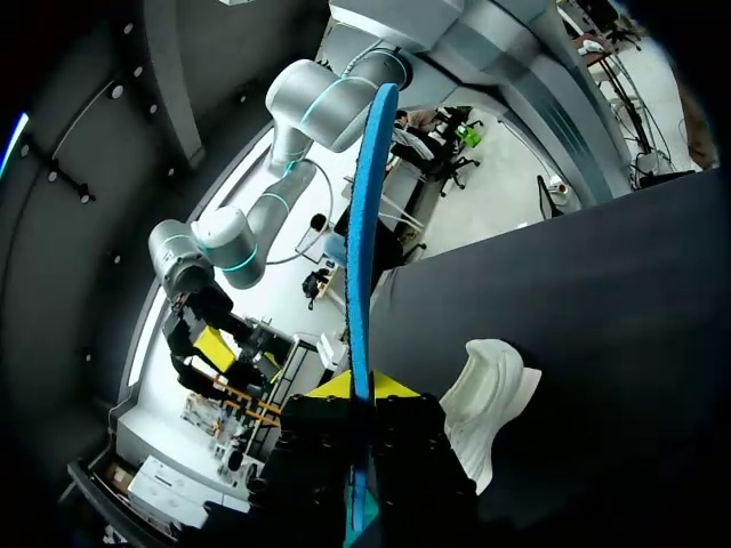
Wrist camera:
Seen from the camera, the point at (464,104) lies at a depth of 0.5 m.
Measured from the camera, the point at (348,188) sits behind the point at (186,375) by 1.7 m.
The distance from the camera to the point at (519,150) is 1.8 m.
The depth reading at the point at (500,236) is 0.5 m.
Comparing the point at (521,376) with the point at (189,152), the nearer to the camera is the point at (521,376).
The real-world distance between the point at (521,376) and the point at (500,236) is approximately 0.3 m.
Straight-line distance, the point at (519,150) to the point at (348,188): 2.4 m.
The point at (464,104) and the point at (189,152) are 2.9 m apart.
